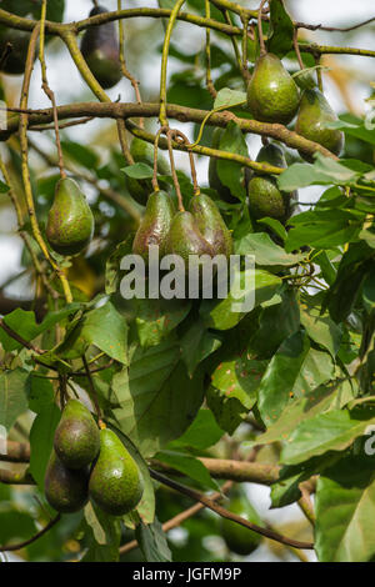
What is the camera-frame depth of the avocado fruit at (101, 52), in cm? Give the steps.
Edges: (94, 5), (105, 89)
Physical span parallel to the image plane ≈ 13.3 cm
Apparent span = √((105 − 94)² + (89 − 5)²) = 85 px
Focal length ≈ 3330 px
Depth = focal length × physical span ÷ apparent span = 3330 × 13.3 ÷ 85 = 521.0 cm
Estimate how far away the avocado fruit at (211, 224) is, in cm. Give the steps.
Edges: (195, 193), (228, 257)
Physical span parallel to the image plane ≈ 9.6 cm
Apparent span = √((228 − 195)² + (257 − 193)²) = 72 px
Depth = focal length × physical span ÷ apparent span = 3330 × 9.6 ÷ 72 = 444.0 cm
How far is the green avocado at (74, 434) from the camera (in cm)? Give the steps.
Edges: (75, 399), (76, 469)
Physical span parallel to the image plane ≈ 9.5 cm
Apparent span = √((76 − 75)² + (469 − 399)²) = 70 px
Depth = focal length × physical span ÷ apparent span = 3330 × 9.5 ÷ 70 = 451.9 cm
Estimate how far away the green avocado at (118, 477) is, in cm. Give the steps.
Edges: (120, 439), (105, 511)
Physical span parallel to the image plane ≈ 9.9 cm
Apparent span = √((120 − 105)² + (511 − 439)²) = 74 px
Depth = focal length × physical span ÷ apparent span = 3330 × 9.9 ÷ 74 = 445.5 cm
